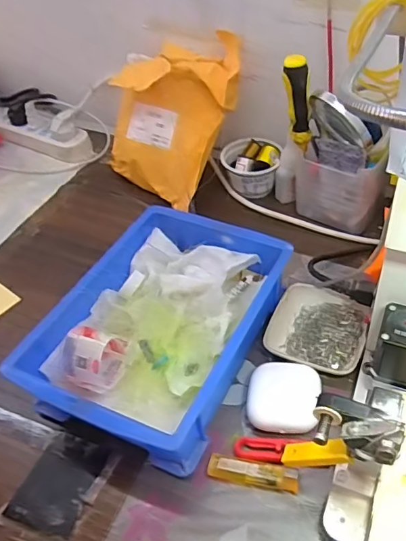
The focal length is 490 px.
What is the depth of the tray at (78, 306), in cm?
48.9
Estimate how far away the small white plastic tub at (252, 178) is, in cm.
67.4
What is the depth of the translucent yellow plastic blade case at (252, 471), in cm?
41.9
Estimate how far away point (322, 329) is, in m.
0.501
